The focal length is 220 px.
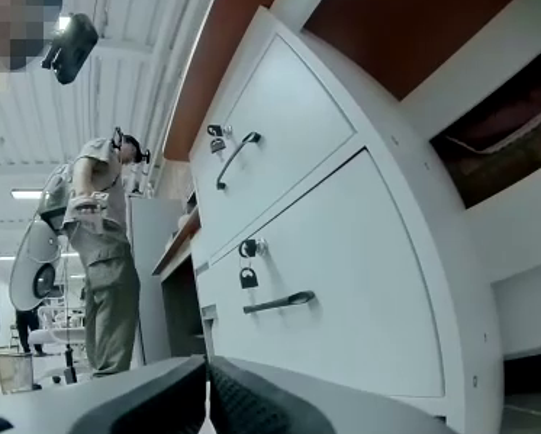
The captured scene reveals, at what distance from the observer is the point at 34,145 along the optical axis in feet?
6.211

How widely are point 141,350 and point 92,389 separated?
1.680 metres

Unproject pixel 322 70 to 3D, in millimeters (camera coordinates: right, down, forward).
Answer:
(52, -131, 189)

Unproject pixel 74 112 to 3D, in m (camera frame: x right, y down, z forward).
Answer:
(-2.257, -1.404, 1.900)

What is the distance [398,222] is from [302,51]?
18.4 cm

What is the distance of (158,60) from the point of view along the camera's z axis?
1633 millimetres

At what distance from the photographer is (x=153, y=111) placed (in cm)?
210.2

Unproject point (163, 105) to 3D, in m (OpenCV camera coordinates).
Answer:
(-1.071, -1.240, 2.062)

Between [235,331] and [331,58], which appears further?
[235,331]

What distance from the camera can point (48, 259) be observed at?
2.175 feet

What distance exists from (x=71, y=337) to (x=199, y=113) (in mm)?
1429

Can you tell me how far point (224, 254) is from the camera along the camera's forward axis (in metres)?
0.333

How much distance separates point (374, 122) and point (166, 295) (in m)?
1.333

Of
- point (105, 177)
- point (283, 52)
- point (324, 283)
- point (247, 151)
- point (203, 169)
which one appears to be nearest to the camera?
point (324, 283)

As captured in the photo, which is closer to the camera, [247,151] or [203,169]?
[247,151]

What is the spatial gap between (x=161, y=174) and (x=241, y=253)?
10.811 feet

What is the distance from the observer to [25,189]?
81.55 inches

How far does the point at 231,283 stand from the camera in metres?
0.312

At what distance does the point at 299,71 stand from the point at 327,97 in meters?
0.052

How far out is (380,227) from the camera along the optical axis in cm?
15.4

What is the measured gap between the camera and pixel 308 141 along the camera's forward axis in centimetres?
20.7

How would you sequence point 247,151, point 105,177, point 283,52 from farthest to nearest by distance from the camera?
point 105,177, point 247,151, point 283,52
